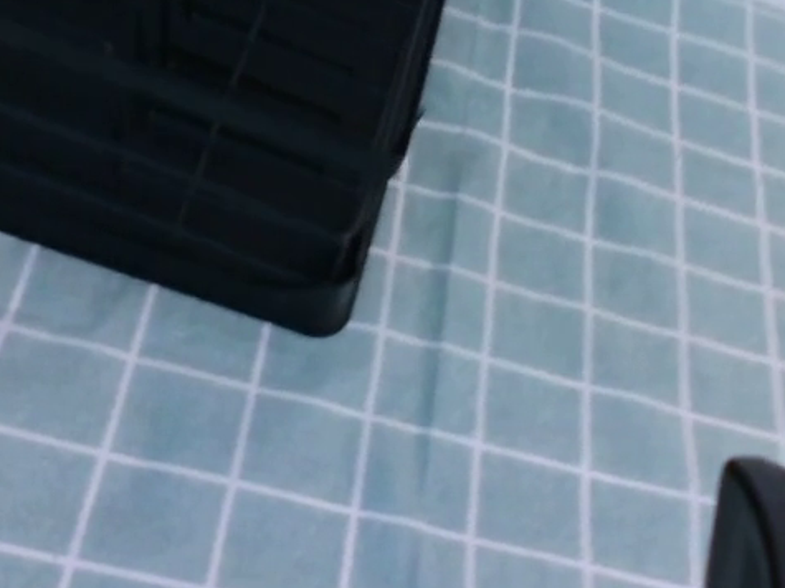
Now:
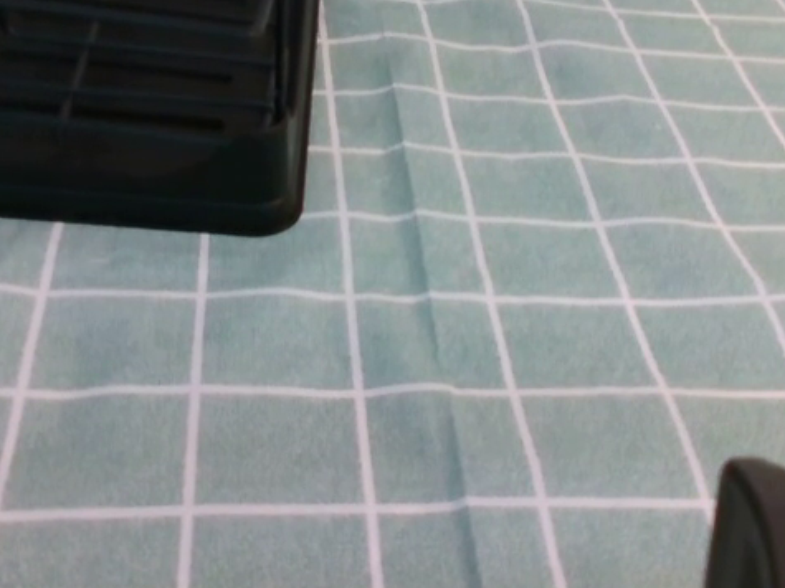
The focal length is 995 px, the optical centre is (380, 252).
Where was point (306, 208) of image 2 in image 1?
[353, 317]
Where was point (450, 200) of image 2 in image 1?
[472, 335]
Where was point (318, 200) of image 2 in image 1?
[365, 309]
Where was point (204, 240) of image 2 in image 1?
[265, 330]
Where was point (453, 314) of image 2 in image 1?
[445, 453]
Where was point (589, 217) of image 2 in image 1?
[581, 377]
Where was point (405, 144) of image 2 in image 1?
[451, 267]
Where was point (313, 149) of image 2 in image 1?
[373, 251]
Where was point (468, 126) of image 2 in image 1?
[510, 253]
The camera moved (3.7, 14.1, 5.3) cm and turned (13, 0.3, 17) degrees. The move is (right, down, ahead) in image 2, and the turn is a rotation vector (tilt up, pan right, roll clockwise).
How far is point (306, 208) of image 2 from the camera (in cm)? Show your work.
Match in image 1: (353, 317)
Lens distortion: small
With the camera's turn undone = (353, 317) rotated by (-13, -0.3, -17) degrees = (402, 554)
Shift in y = 554 - 208 = 346 px
Pixels from centre = 554 - 252 = 302 px
Depth = (focal length * move down - pixels from centre * move ahead) / shift = (995 * 14.1 - 302 * 5.3) / 346 = (14029.5 - 1600.6) / 346 = 12428.9 / 346 = 35.9 cm
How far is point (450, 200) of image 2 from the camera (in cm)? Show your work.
Match in image 1: (472, 335)
Lens distortion: small
With the camera's turn undone = (472, 335) rotated by (-13, -0.3, -17) degrees = (526, 535)
Shift in y = 535 - 200 = 335 px
Pixels from centre = 535 - 252 = 283 px
Depth = (focal length * move down - pixels from centre * move ahead) / shift = (995 * 14.1 - 283 * 5.3) / 335 = (14029.5 - 1499.9) / 335 = 12529.6 / 335 = 37.4 cm
